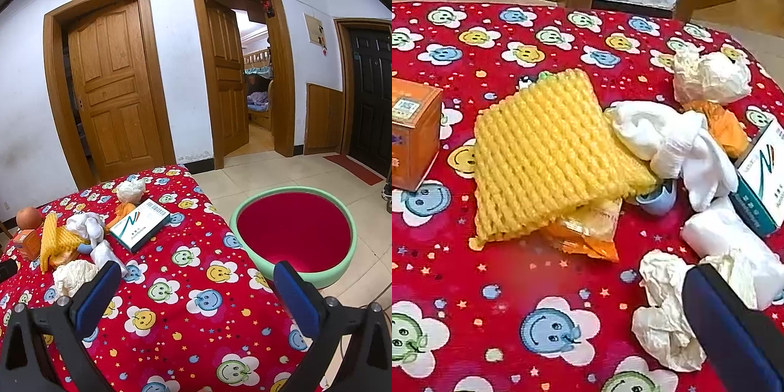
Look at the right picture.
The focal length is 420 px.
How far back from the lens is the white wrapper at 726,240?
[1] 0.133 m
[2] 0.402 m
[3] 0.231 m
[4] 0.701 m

3

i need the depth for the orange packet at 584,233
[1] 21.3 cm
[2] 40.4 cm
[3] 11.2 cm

1

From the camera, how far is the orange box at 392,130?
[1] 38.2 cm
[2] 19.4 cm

2

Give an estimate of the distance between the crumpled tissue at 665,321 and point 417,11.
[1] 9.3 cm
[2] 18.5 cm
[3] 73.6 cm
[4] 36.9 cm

4

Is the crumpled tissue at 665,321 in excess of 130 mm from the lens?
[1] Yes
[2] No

1

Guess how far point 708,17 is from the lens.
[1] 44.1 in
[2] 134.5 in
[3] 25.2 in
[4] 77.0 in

4

